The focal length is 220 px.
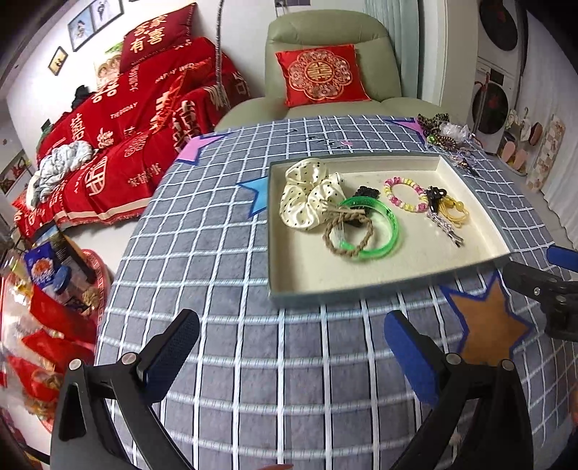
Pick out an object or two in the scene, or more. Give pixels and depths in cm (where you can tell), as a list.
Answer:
- green bangle (388, 224)
- red-covered sofa (137, 119): 112.8 cm
- red cushion (318, 76): 82.8 cm
- cream tray (361, 286): 17.6 cm
- braided brown hair tie (347, 235)
- yellow hair tie (455, 213)

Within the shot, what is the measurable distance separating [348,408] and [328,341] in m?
0.065

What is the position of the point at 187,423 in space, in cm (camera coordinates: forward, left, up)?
(14.2, 9.6, -16.3)

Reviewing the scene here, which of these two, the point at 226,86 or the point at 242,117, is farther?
the point at 226,86

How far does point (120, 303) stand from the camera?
225mm

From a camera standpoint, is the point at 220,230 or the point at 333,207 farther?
the point at 220,230

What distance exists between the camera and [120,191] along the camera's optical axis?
990mm

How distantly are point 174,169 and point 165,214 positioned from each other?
151 mm

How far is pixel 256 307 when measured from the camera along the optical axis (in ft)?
0.694

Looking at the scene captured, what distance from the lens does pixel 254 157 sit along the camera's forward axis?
1.285 ft

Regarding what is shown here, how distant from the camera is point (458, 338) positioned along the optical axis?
0.527 ft

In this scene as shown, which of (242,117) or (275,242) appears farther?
(242,117)

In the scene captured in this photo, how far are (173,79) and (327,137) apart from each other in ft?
4.549

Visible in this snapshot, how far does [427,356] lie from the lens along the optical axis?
66 mm

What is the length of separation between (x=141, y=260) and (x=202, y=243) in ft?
0.338

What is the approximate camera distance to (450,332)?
6.55 inches

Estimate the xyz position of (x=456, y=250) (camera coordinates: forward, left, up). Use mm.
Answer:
(218, -201, -4)

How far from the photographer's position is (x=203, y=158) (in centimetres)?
42.4
